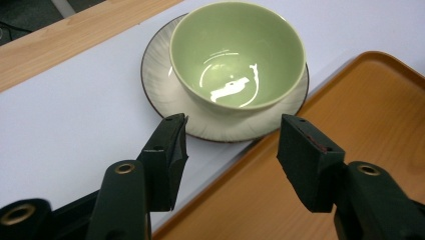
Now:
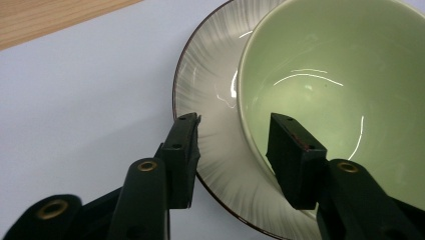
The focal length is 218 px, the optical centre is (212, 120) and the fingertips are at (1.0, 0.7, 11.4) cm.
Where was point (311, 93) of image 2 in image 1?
[229, 65]
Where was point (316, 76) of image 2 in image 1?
[223, 54]
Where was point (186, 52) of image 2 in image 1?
[146, 57]
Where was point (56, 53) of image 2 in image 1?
[59, 76]
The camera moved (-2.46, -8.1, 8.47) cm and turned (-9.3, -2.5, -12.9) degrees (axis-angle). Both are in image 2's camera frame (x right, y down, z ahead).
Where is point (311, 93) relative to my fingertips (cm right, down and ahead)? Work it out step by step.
Match in image 1: (229, 65)
Lens distortion: small
Corrected for the turn = (229, 65) rotated by (9.3, 2.5, 12.9) degrees = (256, 32)
Shift in y = 32 − 93 = -61 px
Pixels from centre = 32 − 120 = -88 px
Depth = (focal length × move down − pixels from centre × move ahead) / shift = (218 × (-8.1) − (-88) × 8.47) / (-61) = (-1765.8 − (-745.36)) / (-61) = -1020.44 / (-61) = 16.7 cm
Right of the camera = (x − centre x) × depth / focal length = (311 − 212) × 16.7 / 218 = 7.6 cm
Down from the camera = (y − centre y) × depth / focal length = (93 − 120) × 16.7 / 218 = -2.1 cm
From the fingertips = (right, down, depth) − fingertips = (7.6, -2.1, 16.7) − (1.0, 0.7, 11.4) = (6.6, -2.8, 5.3) cm
Would closing now pinch that exact spot? no
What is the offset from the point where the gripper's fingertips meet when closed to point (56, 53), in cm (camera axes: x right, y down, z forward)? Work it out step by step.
Match in image 1: (59, 76)
Lens distortion: small
Corrected for the turn = (59, 76) rotated by (9.3, 2.5, 12.9) degrees = (82, 6)
Shift in y = 6 − 53 = -47 px
Pixels from centre = 6 − 120 = -114 px
Depth = (focal length × move down − pixels from centre × move ahead) / shift = (218 × (-8.1) − (-114) × 8.47) / (-47) = (-1765.8 − (-965.58)) / (-47) = -800.22 / (-47) = 17.0 cm
Right of the camera ≈ -12.3 cm
Down from the camera ≈ -5.3 cm
From the fingertips = (right, down, depth) − fingertips = (-12.3, -5.3, 17.0) − (1.0, 0.7, 11.4) = (-13.3, -6.0, 5.6) cm
Would closing now pinch that exact spot? no
